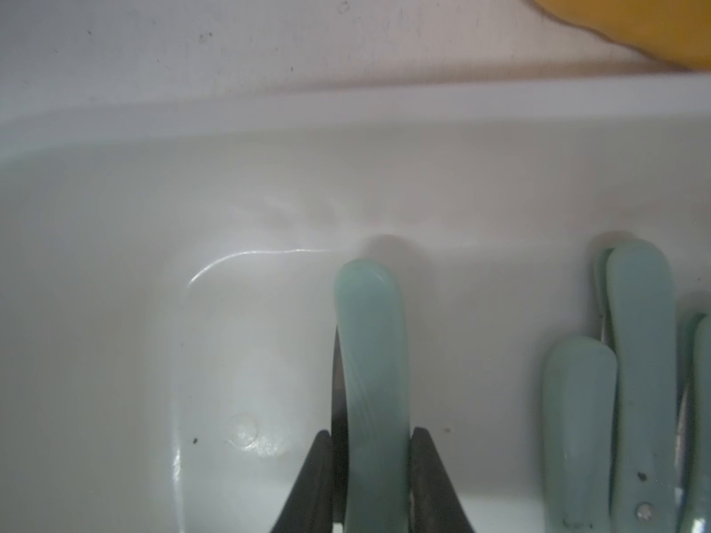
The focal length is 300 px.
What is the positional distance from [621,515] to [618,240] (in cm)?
8.6

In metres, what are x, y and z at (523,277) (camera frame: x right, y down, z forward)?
(0.058, 0.004, 0.107)

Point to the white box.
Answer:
(70, 208)

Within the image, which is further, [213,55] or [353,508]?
[213,55]

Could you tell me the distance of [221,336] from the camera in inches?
4.26

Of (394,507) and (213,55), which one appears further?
(213,55)

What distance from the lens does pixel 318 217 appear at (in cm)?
10.8

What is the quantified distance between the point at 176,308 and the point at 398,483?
9.4cm

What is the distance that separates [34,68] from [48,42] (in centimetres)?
1.1

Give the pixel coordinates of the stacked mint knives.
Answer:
(639, 368)

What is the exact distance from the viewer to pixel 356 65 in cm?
11.4

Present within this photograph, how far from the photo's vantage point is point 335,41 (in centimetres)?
11.4

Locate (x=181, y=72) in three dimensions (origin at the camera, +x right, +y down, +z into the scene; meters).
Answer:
(-0.068, -0.070, 0.114)

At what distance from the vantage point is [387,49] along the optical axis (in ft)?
0.373

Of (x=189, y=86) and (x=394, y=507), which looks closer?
(x=394, y=507)

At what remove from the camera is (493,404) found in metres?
0.110

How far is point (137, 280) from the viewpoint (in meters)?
0.106

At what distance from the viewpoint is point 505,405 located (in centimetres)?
11.0

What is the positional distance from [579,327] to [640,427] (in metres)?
0.034
